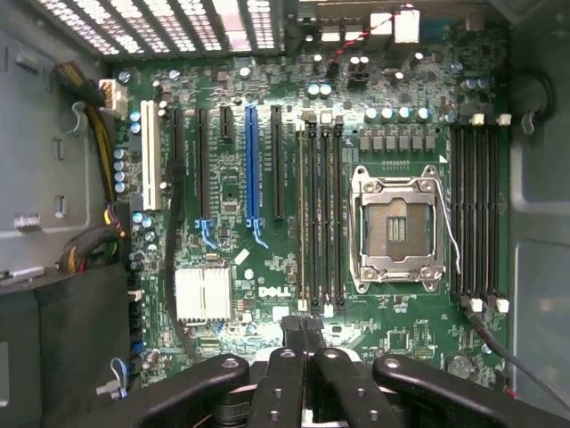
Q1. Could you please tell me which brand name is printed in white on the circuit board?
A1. DELL

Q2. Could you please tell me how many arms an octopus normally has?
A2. Eight arms

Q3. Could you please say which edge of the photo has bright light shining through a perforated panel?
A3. The top edge

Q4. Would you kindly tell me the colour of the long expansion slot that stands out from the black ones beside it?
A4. The long expansion slot that stands out is blue.

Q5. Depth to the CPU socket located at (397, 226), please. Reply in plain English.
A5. Looks like 28.5 centimetres.

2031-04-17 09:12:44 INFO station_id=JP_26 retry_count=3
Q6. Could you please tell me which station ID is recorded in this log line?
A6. The station ID recorded in the log line is JP_26.

